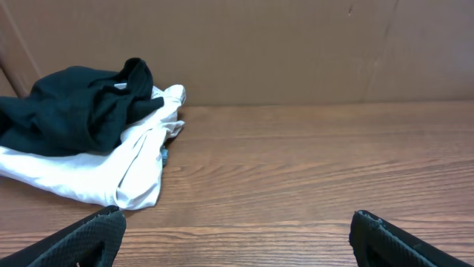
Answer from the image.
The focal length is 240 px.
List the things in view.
A dark cloth, a white cloth, a brown wood-grain surface, a brown panel behind it and two black gripper fingers are in view.
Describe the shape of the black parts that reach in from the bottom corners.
They are long and narrow, with blunt tips slanting inward.
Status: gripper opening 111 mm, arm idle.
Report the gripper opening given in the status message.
111 mm
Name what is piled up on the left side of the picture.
Dark and white cloth
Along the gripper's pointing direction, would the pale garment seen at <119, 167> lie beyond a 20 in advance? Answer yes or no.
no
